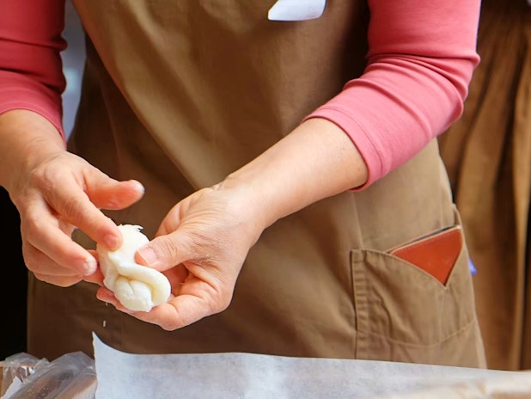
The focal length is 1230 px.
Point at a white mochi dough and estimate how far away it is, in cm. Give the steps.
Location: (132, 273)
Edge pixels: (118, 225), (150, 309)
Apparent span = sqrt((150 - 118)^2 + (309 - 225)^2) = 90 px
Physical span ≈ 8.0 cm
Depth = focal length * physical span / apparent span = 1230 * 8.0 / 90 = 109.3 cm
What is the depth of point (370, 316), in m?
1.268
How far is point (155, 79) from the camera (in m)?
1.248
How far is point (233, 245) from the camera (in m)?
1.116
